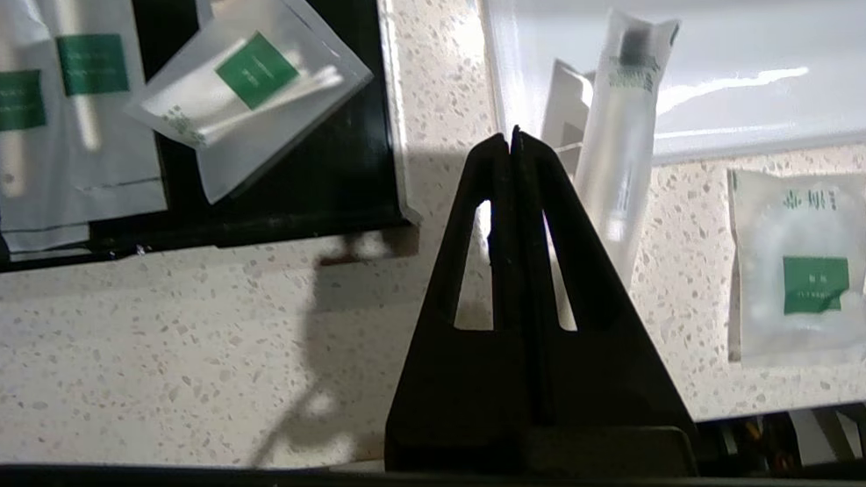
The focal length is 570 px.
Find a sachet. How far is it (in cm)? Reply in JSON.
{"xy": [801, 267], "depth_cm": 26.4}
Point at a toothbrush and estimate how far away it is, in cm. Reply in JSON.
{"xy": [621, 149], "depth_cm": 27.6}
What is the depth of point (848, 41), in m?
0.443
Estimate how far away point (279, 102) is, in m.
0.265
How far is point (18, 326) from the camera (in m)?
0.281
